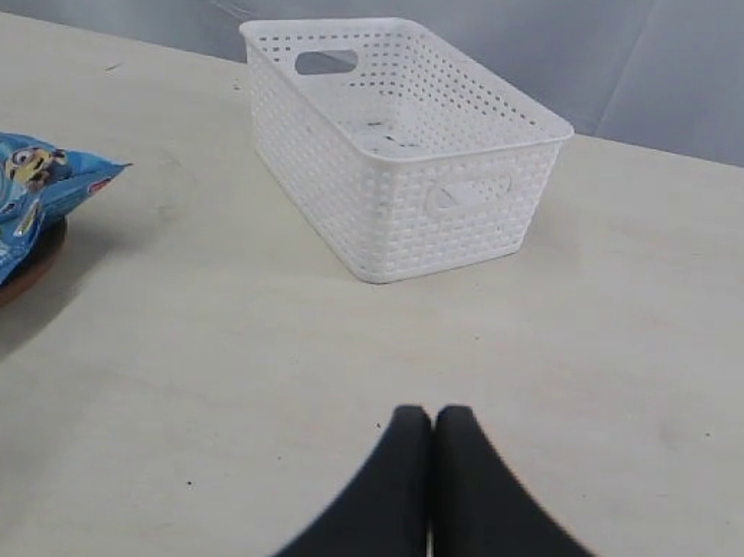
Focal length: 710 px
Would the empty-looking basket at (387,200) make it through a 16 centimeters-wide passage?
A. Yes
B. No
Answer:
B
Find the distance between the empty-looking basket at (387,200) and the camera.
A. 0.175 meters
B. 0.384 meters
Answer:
B
